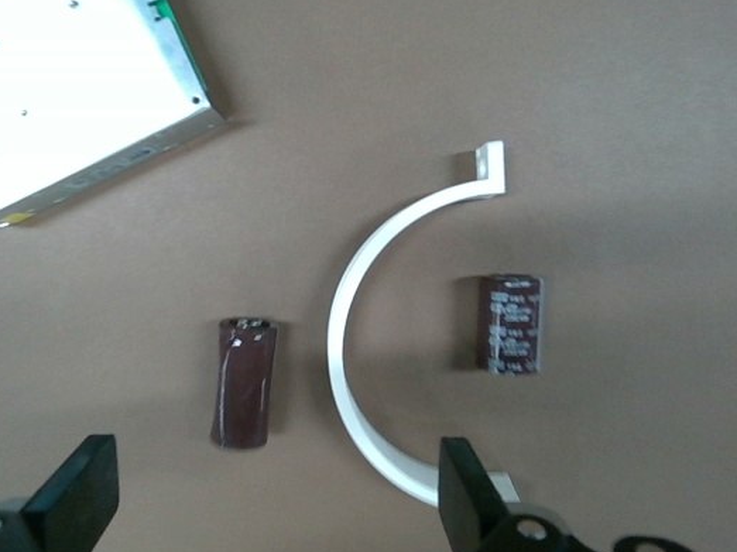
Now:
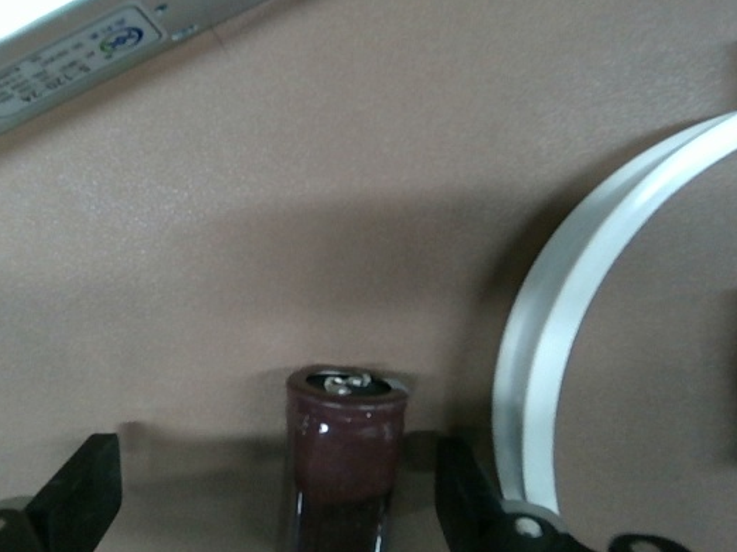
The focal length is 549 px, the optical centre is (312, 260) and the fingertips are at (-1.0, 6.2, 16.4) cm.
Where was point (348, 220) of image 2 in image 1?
[254, 241]
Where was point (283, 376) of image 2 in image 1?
[218, 322]
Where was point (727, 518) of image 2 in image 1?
[454, 400]
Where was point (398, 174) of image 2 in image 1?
[280, 218]
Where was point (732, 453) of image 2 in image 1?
[451, 364]
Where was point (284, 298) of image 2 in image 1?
[221, 282]
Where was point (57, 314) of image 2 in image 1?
[102, 289]
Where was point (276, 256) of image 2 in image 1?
[217, 260]
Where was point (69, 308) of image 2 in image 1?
[109, 287]
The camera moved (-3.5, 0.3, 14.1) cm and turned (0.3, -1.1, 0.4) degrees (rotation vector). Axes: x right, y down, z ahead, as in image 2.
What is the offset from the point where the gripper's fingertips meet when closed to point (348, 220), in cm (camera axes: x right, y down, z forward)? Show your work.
In image 1: (254, 241)
Lens distortion: small
Corrected for the turn = (254, 241) rotated by (-0.3, 1.1, -0.4) degrees = (265, 244)
Disparity in x = 265 - 348 = -83 px
Pixels from centre = 265 - 312 = -47 px
Depth = (focal length * move right - pixels from centre * move ahead) / disparity = (549 * (-3.5) - (-47) * 14.1) / (-83) = (-1921.5 - (-662.7)) / (-83) = -1258.8 / (-83) = 15.2 cm
Right of the camera = (x - centre x) * depth / focal length = (348 - 312) * 15.2 / 549 = 1.0 cm
Down from the camera = (y - centre y) * depth / focal length = (220 - 260) * 15.2 / 549 = -1.1 cm
From the fingertips = (right, down, depth) - fingertips = (1.0, -1.1, 15.2) - (-1.0, 6.2, 16.4) = (2.0, -7.3, -1.2) cm
Is that point where the fingertips would close? no
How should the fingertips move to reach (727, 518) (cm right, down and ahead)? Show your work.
In image 1: (454, 400)
Lens distortion: small
Corrected for the turn = (454, 400) rotated by (-0.3, 1.1, -0.4) degrees = (466, 403)
Disparity in x = 466 - 727 = -261 px
Pixels from centre = 466 - 312 = 154 px
Depth = (focal length * move right - pixels from centre * move ahead) / disparity = (549 * (-3.5) - 154 * 14.1) / (-261) = (-1921.5 - 2171.4) / (-261) = -4092.9 / (-261) = 15.7 cm
Right of the camera ~ 12.0 cm
Down from the camera ~ 7.5 cm
From the fingertips = (right, down, depth) - fingertips = (12.0, 7.5, 15.7) - (-1.0, 6.2, 16.4) = (13.0, 1.3, -0.7) cm
Is that point where the fingertips would close? no
